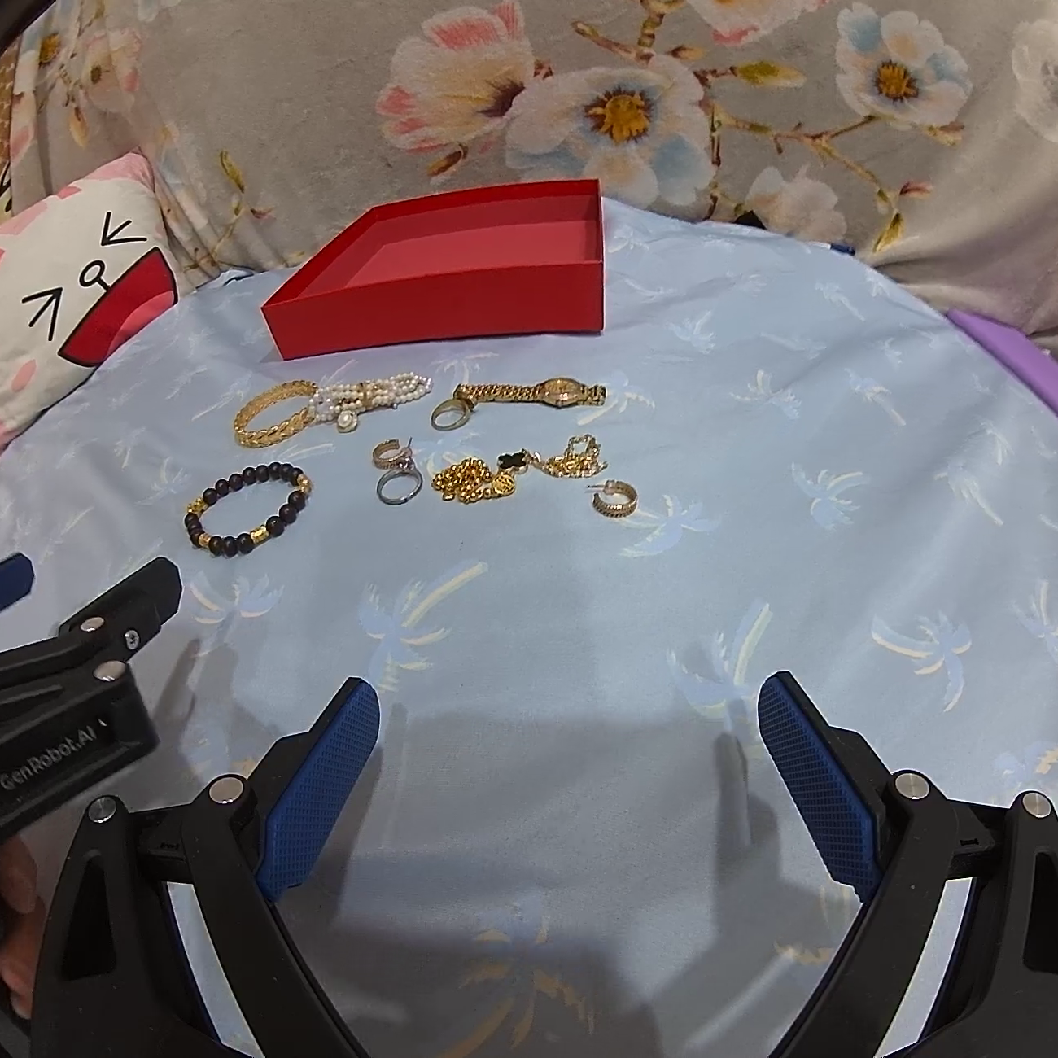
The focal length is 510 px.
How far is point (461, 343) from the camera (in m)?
0.306
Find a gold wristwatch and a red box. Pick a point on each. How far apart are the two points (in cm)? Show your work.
Gold wristwatch: at (556, 391), depth ≈ 25.0 cm
Red box: at (478, 281), depth ≈ 27.3 cm
Offset across the image ≈ 9.5 cm
Depth offset = 27.3 − 25.0 = 2.3 cm
Total distance = √(offset across the image² + depth offset²) = √(9.5² + 2.3²) = 9.8 cm
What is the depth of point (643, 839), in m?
0.111
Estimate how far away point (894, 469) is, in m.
0.217
